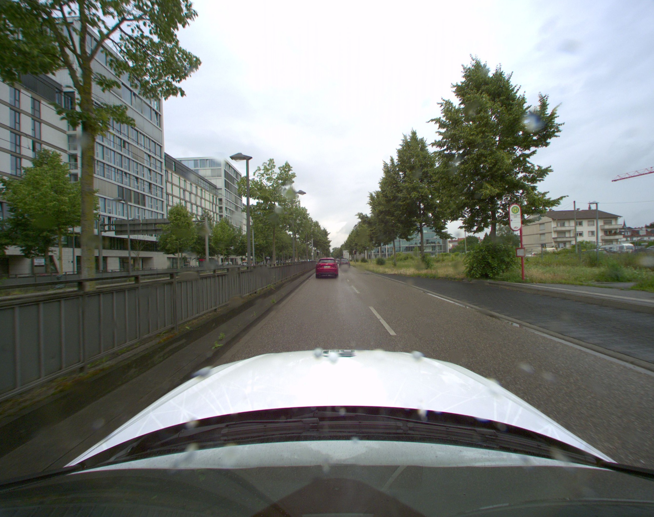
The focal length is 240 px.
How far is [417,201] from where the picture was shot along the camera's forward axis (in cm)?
2378

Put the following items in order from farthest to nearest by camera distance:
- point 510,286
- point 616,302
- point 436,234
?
point 436,234 → point 510,286 → point 616,302

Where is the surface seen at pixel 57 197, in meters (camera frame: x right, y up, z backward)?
(-13.62, 2.90, -12.14)

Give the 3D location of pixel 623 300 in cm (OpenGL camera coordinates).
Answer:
(738, -109, -619)

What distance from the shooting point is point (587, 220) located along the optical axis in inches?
2547

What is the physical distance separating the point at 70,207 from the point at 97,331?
628 inches

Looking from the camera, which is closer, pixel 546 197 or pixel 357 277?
pixel 546 197

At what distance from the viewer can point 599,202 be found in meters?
16.9

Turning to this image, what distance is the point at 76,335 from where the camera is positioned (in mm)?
2402

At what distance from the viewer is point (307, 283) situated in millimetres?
15621

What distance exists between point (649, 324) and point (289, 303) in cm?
864

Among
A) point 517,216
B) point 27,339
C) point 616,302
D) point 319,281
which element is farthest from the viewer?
point 319,281

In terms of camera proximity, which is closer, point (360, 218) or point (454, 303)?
point (454, 303)

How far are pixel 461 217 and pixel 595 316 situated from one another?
9.83m

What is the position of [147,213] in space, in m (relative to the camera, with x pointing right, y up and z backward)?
(-37.90, 8.87, -50.34)

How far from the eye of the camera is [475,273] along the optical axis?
1268 cm

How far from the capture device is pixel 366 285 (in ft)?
45.7

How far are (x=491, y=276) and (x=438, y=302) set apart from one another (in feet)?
18.5

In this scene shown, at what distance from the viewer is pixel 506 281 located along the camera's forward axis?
37.2ft

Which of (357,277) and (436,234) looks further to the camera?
(436,234)

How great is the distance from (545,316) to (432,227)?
18.9 metres

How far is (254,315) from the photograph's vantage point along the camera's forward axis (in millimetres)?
6137

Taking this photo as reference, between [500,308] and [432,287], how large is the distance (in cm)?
475
